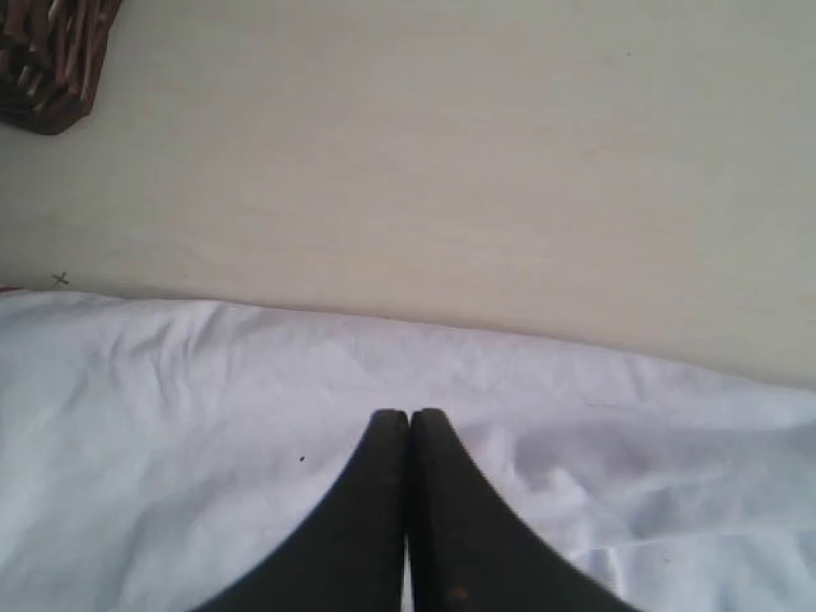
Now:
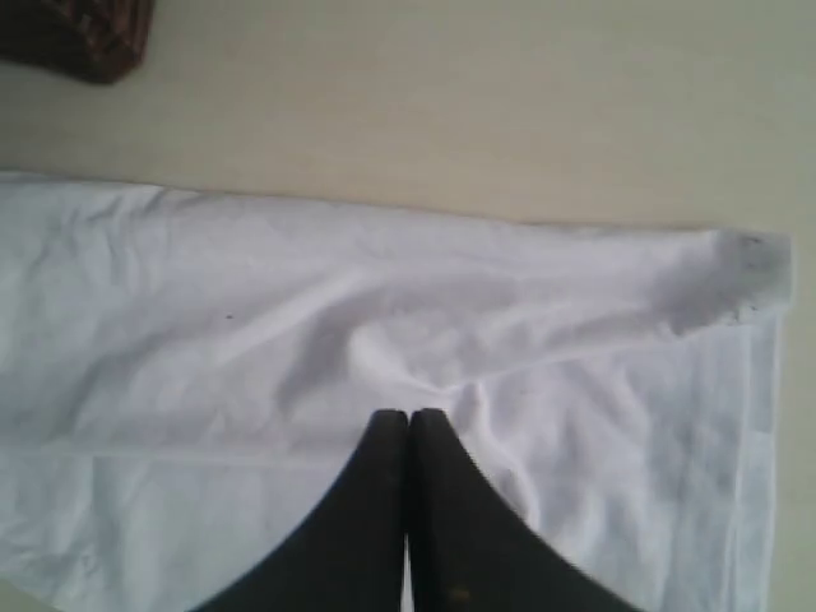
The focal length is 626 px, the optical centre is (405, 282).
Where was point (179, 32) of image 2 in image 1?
[132, 75]
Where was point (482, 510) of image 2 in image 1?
on the gripper
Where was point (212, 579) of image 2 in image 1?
out of view
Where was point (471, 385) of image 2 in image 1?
hidden
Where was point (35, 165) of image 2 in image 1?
out of view
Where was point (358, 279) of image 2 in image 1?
[331, 353]
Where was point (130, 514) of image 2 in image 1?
out of view
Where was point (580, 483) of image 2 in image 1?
hidden
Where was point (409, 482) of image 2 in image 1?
on the gripper
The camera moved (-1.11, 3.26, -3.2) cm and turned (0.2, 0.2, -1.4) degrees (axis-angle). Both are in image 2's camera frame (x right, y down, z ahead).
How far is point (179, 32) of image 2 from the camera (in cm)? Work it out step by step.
Match in image 1: (132, 75)
Lens distortion: small
With the camera's turn undone = (132, 75) rotated by (-0.2, -0.2, 1.4) degrees = (135, 70)
Disparity in x = 135 − 179 = -44 px
Pixels from centre = 135 − 405 = -270 px
Depth = (focal length × move right − pixels from centre × move ahead) ÷ disparity = (626 × (-1.11) − (-270) × (-3.2)) ÷ (-44) = (-694.86 − 864) ÷ (-44) = -1558.86 ÷ (-44) = 35.4 cm
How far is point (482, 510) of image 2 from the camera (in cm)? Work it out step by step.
Match in image 1: it moves with the camera, so can't triangulate
Depth ≈ 8.2 cm
